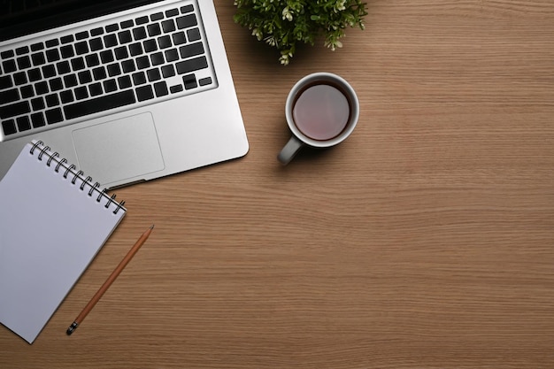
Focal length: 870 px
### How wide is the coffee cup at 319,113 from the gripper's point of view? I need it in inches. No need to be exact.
4 inches

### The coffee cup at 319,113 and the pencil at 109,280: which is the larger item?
the pencil

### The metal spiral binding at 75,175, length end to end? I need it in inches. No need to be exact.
5 inches

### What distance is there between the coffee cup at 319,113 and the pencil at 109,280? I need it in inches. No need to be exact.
13 inches

